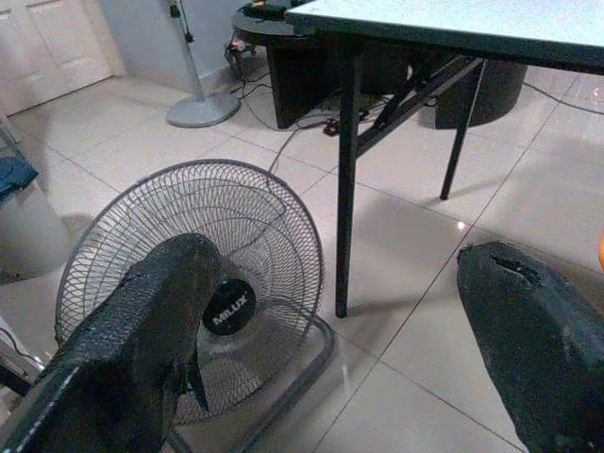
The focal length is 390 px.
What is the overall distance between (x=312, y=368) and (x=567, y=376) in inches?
33.22

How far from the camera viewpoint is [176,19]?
153.6 centimetres

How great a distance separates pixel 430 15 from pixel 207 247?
18.18 inches

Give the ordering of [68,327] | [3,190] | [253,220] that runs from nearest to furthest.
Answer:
[68,327] < [253,220] < [3,190]

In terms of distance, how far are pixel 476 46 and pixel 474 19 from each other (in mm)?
62

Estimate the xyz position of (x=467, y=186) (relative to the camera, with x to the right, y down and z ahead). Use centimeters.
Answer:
(53.0, -13.3, 126.9)

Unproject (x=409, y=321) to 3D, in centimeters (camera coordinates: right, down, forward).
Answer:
(24.7, 22.8, 93.0)

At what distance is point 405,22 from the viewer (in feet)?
1.396

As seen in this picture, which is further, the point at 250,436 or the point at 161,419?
the point at 250,436

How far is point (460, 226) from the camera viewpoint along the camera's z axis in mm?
1143

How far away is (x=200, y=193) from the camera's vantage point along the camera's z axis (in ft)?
2.015

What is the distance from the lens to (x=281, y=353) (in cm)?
79.4

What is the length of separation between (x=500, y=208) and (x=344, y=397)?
0.758 metres

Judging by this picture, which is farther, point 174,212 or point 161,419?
point 174,212

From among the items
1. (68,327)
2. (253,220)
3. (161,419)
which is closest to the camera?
(161,419)

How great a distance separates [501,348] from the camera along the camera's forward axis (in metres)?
0.079

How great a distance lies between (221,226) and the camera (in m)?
0.652

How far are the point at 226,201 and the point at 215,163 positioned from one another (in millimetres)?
95

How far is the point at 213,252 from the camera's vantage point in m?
0.101

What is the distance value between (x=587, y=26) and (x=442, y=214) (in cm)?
84.7

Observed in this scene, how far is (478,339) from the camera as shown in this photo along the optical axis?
92mm

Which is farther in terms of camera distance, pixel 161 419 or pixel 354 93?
pixel 354 93

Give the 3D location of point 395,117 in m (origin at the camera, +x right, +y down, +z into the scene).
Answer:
(0.158, -0.194, 0.683)
